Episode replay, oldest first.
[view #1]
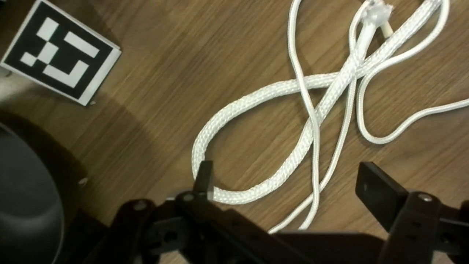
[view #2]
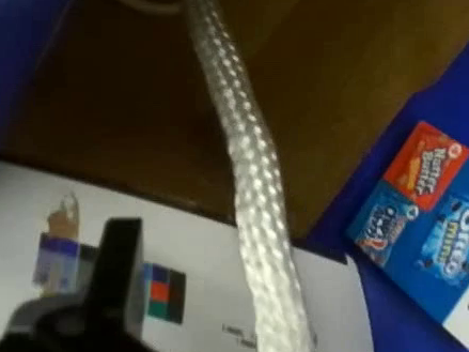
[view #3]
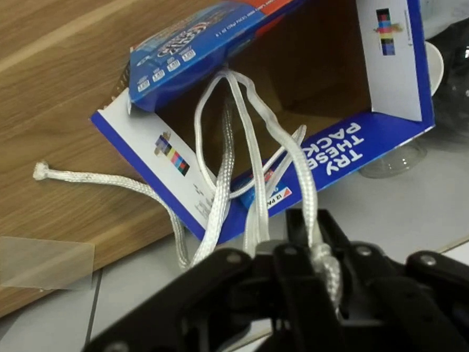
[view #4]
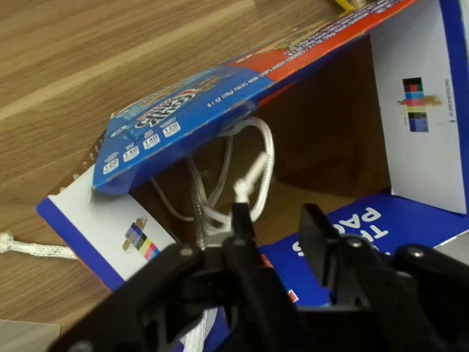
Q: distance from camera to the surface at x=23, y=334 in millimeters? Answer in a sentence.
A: It's roughly 468 millimeters from the lens.
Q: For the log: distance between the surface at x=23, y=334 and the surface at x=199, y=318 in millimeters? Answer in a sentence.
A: I get 473 millimeters.
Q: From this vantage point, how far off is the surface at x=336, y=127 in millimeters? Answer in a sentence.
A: That's 468 millimeters.
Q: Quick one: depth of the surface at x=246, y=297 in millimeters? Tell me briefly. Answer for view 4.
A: Around 91 millimeters.
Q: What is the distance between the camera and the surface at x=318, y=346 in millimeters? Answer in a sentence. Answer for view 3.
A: The depth is 76 millimeters.
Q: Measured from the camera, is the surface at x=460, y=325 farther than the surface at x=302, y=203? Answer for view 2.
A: No
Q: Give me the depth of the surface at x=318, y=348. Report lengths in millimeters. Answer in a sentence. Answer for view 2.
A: It's 227 millimeters away.
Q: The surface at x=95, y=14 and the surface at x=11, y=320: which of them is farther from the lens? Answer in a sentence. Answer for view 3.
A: My answer is the surface at x=11, y=320.
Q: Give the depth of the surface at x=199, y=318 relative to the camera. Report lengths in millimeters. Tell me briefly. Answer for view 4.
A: 121 millimeters.
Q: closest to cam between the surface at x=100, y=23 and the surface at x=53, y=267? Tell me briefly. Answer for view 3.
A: Should be the surface at x=100, y=23.
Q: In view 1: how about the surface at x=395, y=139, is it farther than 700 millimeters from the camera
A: No
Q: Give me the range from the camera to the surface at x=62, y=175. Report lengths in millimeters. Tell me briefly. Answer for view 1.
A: 256 millimeters.
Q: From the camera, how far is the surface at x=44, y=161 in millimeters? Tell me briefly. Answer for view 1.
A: Estimated at 238 millimeters.
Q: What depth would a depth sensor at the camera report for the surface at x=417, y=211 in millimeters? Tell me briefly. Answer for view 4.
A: 291 millimeters, roughly.
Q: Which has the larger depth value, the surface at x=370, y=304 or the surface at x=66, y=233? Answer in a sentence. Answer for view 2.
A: The farther one is the surface at x=370, y=304.
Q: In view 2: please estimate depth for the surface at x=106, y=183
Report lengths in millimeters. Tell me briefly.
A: Approximately 216 millimeters.
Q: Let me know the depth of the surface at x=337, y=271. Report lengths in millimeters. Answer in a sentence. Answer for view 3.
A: I'd say 132 millimeters.
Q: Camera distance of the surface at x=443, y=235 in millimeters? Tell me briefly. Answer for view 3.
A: Looks like 436 millimeters.
